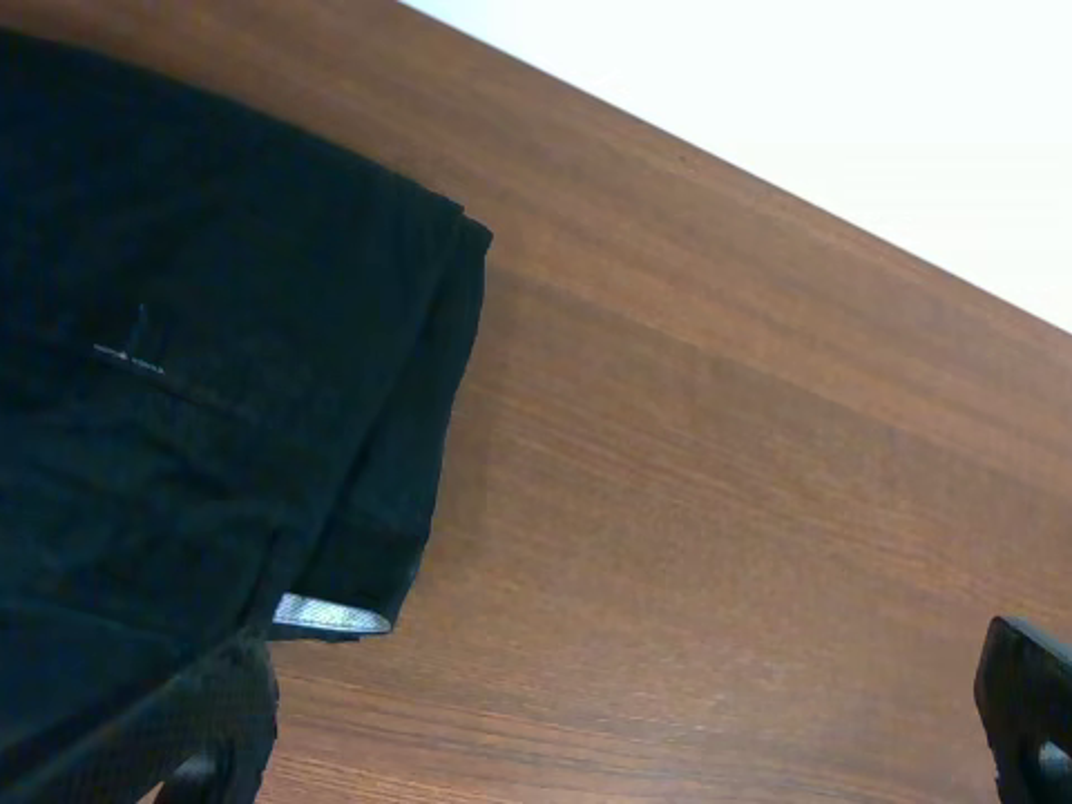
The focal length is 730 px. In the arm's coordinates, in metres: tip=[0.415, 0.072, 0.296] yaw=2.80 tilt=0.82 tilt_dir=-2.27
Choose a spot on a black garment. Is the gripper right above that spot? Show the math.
Black garment: at (199, 289)
Spot straight below the gripper: (414, 632)
Error right in the picture ≈ -0.111 m
Error up in the picture ≈ 0.142 m
Picture right, in the arm's axes = (cos(yaw), sin(yaw)) = (cos(2.80), sin(2.80)) = (-0.942, 0.335)
Picture up, in the arm's axes = (-sin(yaw), cos(yaw)) = (-0.335, -0.942)
Move = error right × picture right + error up × picture up = -0.111 × (-0.942, 0.335) + 0.142 × (-0.335, -0.942) = (0.057, -0.171) m
New position = tip + move = (0.415, 0.072) + (0.057, -0.171) = (0.472, -0.099) m
Distance to move = √(0.057² + (-0.171)²) = 0.180 m
Lined up (within 0.02 m)? 0.180 ≥ 0.02, so no
